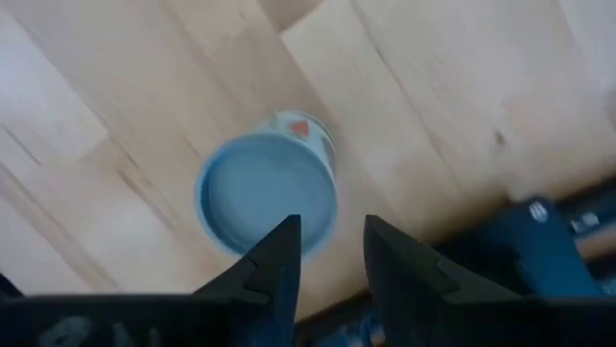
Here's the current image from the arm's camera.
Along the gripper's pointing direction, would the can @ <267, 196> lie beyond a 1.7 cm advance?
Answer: Yep
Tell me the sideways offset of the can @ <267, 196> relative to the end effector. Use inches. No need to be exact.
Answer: 1 in to the left
